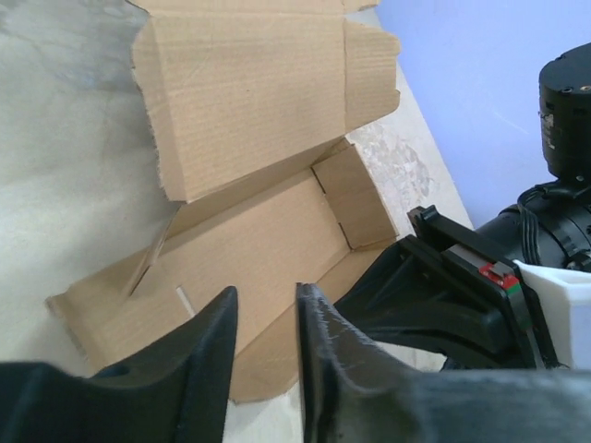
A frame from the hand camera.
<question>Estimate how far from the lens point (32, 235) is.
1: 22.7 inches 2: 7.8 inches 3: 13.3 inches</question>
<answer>2</answer>
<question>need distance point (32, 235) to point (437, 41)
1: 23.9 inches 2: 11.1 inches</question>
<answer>1</answer>
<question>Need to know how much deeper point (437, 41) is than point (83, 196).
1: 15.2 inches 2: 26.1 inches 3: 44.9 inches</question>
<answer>1</answer>
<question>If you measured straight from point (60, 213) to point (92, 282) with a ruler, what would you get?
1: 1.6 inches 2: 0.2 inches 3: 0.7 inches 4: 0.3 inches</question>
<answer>1</answer>
